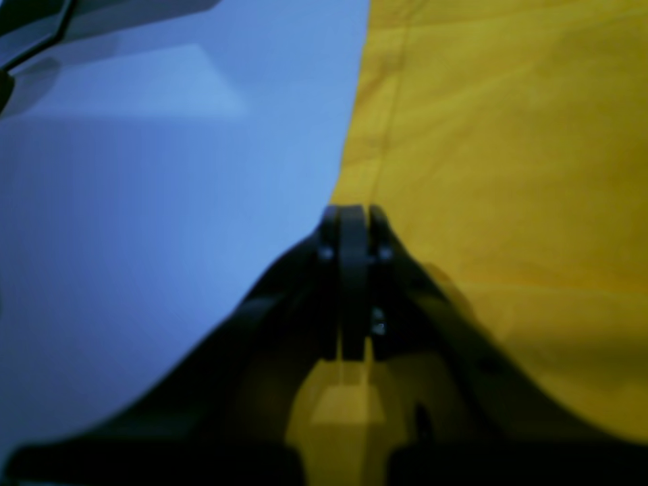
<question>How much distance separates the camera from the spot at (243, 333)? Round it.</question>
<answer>7cm.</answer>
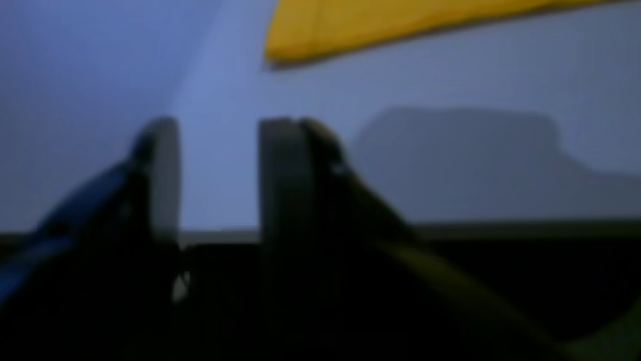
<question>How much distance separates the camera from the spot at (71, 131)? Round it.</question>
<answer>23cm.</answer>
